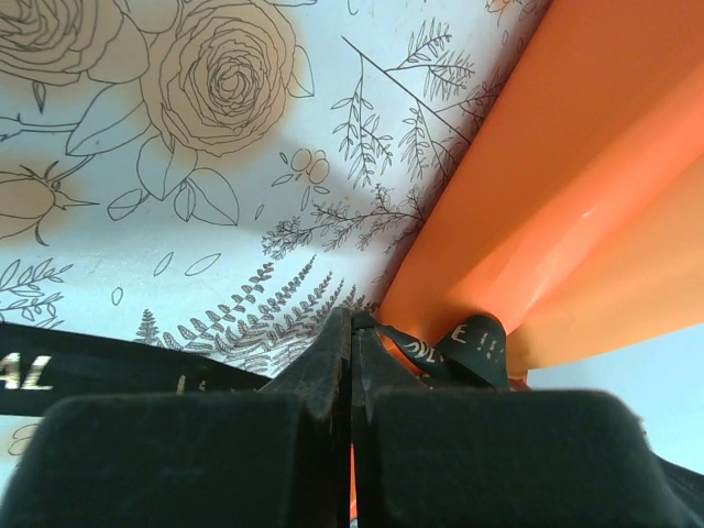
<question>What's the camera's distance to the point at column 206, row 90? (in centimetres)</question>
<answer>Approx. 10.5cm</answer>
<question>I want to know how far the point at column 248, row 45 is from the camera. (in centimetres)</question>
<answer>Approx. 10.6cm</answer>
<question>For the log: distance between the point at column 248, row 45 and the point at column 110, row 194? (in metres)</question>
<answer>Approx. 0.050m</answer>
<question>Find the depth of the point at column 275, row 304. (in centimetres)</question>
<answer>Approx. 17.8cm</answer>
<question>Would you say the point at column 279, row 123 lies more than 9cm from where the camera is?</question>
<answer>Yes</answer>
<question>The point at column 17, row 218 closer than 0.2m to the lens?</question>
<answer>Yes</answer>
